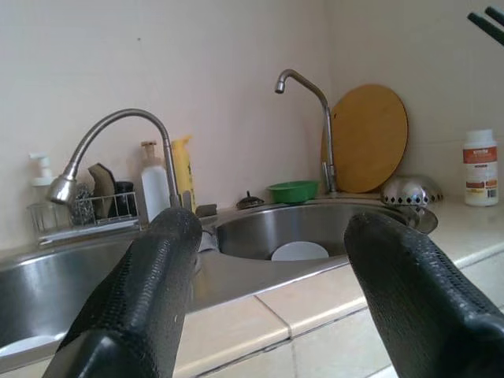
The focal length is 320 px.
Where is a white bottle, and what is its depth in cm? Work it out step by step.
Position in the image: (479, 167)
Edges: (478, 130), (482, 206)
Size in pixels = sqrt((482 - 478)**2 + (206 - 130)**2) = 76 px
Real size ~ 13.7 cm
Depth = focal length * real size / size in pixels = 320 * 13.7 / 76 = 57.7 cm
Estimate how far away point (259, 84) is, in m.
0.895
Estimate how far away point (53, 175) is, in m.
0.674
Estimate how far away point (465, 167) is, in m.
0.584
